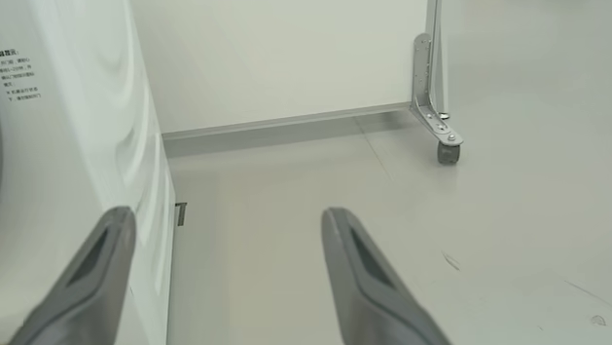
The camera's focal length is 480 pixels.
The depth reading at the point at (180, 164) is 1088 millimetres.
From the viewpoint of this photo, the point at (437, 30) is 1062 millimetres away.
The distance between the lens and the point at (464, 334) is 656 millimetres.
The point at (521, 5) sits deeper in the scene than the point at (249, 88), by 966 millimetres.
